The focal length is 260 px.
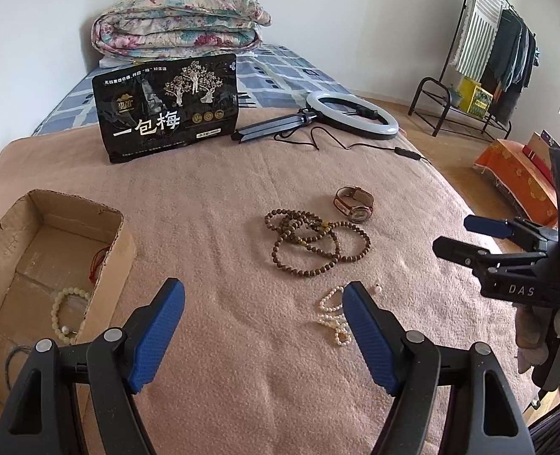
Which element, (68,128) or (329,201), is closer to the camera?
(329,201)

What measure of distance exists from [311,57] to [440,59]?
1.283 metres

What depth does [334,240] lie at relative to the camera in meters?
0.317

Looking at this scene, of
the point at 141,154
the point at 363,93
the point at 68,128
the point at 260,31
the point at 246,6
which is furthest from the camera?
the point at 363,93

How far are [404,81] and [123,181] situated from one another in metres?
2.218

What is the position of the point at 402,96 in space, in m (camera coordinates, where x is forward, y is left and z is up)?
(1.839, -1.072, 1.102)

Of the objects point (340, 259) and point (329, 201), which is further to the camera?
point (329, 201)

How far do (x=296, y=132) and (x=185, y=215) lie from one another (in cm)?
30.0

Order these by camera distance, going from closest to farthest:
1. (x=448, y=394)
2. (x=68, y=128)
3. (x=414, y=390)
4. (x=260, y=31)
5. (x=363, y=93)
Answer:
(x=414, y=390) → (x=448, y=394) → (x=68, y=128) → (x=260, y=31) → (x=363, y=93)

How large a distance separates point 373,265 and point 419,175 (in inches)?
11.52

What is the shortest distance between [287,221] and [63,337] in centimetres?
28.9

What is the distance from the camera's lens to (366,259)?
12.25 inches

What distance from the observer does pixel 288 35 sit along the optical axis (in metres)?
1.282

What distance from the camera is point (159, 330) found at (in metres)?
0.082

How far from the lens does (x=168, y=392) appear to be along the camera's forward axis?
0.176 metres

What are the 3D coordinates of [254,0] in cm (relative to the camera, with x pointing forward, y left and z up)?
(73.5, 8.0, 90.4)

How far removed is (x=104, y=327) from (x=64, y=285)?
0.076m

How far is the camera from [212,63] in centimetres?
33.7

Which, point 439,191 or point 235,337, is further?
point 439,191

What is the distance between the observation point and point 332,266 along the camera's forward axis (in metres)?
0.289

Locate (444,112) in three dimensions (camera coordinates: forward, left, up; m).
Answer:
(1.433, -1.185, 0.791)

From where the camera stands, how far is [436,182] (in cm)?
48.2

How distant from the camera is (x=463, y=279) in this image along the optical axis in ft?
1.037
